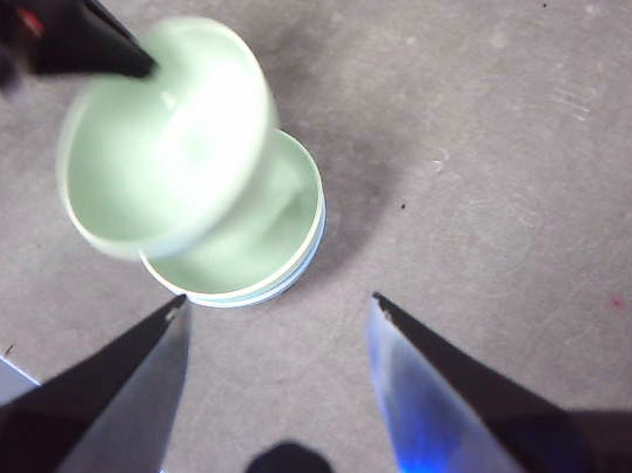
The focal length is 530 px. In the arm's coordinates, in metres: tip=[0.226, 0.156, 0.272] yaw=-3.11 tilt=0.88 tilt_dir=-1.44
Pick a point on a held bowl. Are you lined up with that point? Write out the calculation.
Held bowl: at (166, 136)
Spot straight below the gripper: (318, 427)
Error right in the image ≈ -0.093 m
Error up in the image ≈ 0.168 m
Image right, in the arm's axes = (cos(yaw), sin(yaw)) = (cos(-3.11), sin(-3.11)) = (-1.000, -0.032)
Image up, in the arm's axes = (-sin(yaw), cos(yaw)) = (0.032, -1.000)
Move = error right × image right + error up × image up = -0.093 × (-1.000, -0.032) + 0.168 × (0.032, -1.000) = (0.098, -0.165) m
Target = tip + move = (0.226, 0.156) + (0.098, -0.165) = (0.324, -0.009) m
Length of the move = √(0.098² + (-0.165)²) = 0.192 m
Lined up (within 0.02 m)? 0.192 ≥ 0.02, so no
